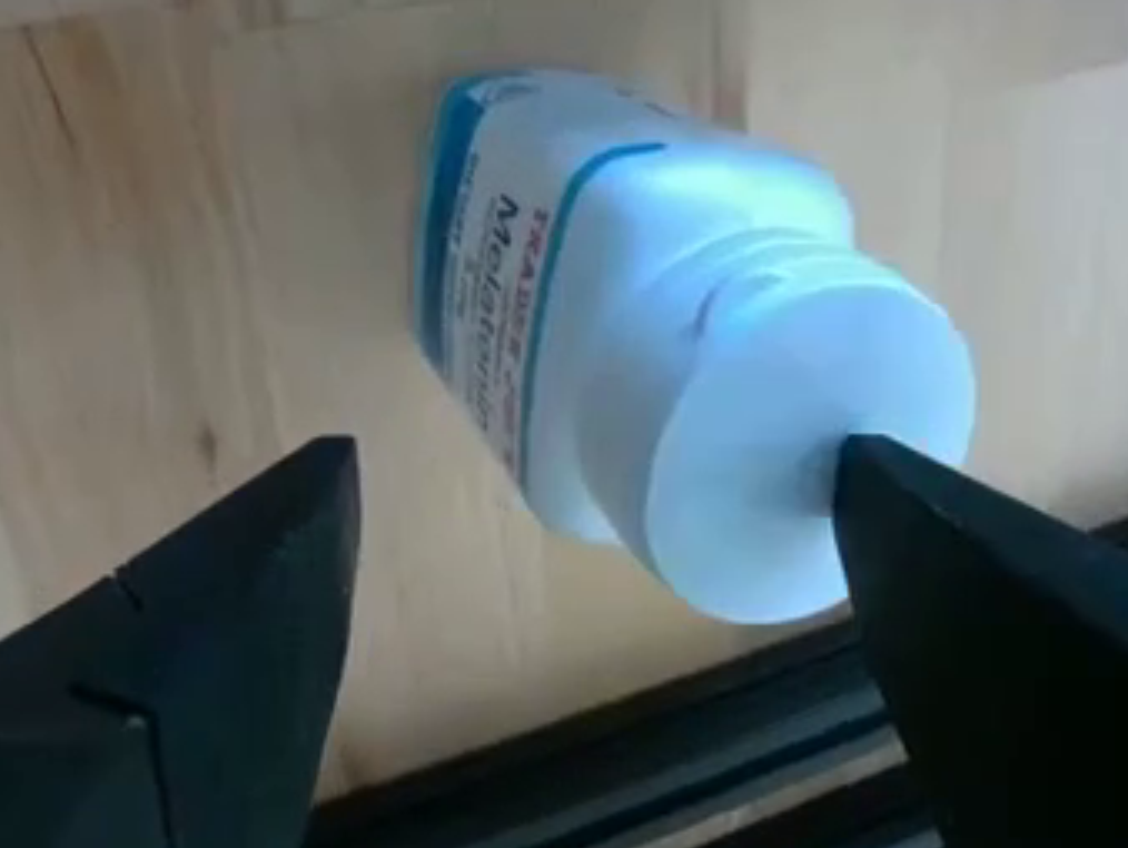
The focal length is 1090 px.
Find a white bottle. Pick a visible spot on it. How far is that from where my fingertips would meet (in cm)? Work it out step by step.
Where the fingertips would meet: pixel (630, 512), depth: about 10.9 cm
White bottle: pixel (669, 398), depth: about 10.4 cm
Forward = object depth - fingertip depth = 10.4 - 10.9 = -0.5 cm
Right of the fingertips: about 0.3 cm
Down from the fingertips: about -1.2 cm
Total distance = sqrt(forward^2 + right^2 + down^2) = sqrt((-0.5)^2 + 0.3^2 + (-1.2)^2) = 1.3 cm
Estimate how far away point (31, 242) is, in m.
0.155
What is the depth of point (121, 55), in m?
0.150
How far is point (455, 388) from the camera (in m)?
0.159
